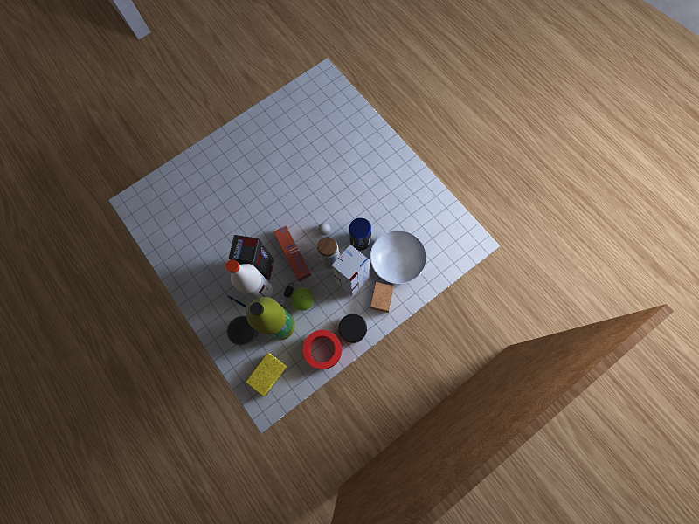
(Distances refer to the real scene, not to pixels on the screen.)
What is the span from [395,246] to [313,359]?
43.3 centimetres

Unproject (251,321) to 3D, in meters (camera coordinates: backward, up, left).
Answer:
(-1.060, -0.148, 0.243)

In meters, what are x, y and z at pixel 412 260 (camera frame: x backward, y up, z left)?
(-1.345, 0.004, -0.199)

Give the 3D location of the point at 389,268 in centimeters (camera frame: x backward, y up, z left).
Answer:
(-134.1, -2.1, -12.5)

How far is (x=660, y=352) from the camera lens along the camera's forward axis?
1877mm

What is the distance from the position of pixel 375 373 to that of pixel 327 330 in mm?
726

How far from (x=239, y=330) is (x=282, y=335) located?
164 millimetres

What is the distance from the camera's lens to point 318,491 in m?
1.768

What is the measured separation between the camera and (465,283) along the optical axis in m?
1.989

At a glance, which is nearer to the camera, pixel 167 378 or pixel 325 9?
pixel 167 378

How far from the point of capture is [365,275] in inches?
49.39

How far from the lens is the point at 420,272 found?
1290 mm

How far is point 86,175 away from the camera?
7.238 ft

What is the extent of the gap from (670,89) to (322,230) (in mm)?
2131

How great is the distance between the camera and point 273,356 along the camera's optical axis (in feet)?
4.109

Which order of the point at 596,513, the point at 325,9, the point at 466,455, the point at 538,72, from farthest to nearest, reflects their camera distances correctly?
the point at 325,9
the point at 538,72
the point at 596,513
the point at 466,455

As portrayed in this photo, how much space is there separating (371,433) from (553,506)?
2.552 ft

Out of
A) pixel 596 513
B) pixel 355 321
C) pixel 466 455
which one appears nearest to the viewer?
pixel 466 455

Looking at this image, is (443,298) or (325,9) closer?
(443,298)

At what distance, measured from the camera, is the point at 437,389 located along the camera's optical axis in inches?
73.34

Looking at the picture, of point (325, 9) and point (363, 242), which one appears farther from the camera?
point (325, 9)

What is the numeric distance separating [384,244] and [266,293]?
0.395m

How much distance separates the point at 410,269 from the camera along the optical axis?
4.386 feet
